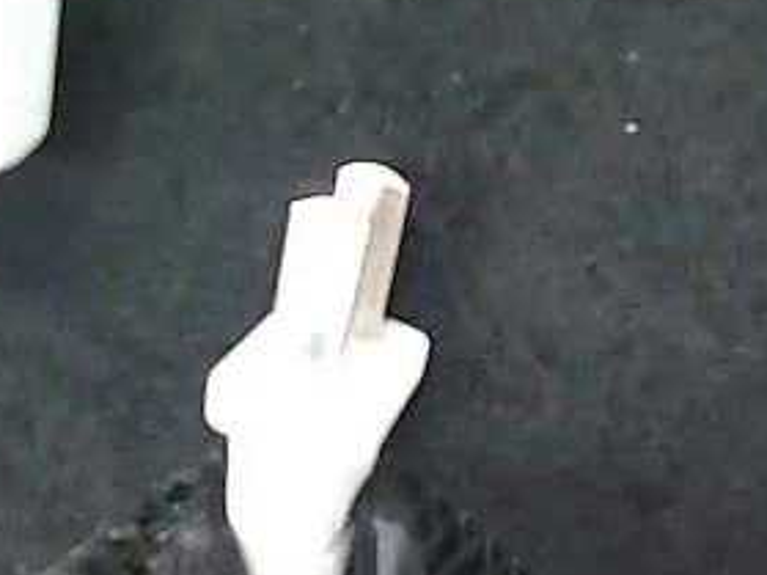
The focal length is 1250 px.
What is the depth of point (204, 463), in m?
0.121
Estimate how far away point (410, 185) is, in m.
0.115
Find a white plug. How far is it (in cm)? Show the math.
Location: (309, 394)
Endpoints: (204, 412), (372, 464)
Span in the image = √((372 - 204)² + (464 - 412)²) = 176 px
True span ≈ 1.6 cm
Depth = focal length × true span / span in the image = 1250 × 1.6 / 176 = 11.4 cm
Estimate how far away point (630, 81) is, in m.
0.112
